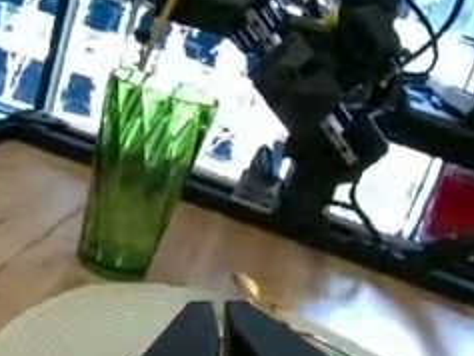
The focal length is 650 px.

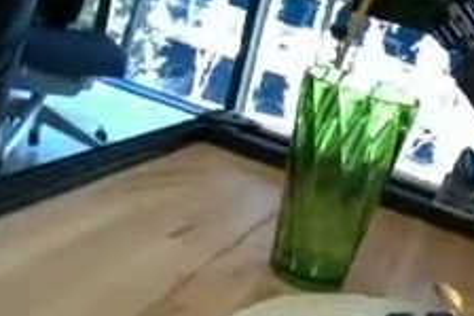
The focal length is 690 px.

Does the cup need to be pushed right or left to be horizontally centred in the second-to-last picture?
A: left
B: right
B
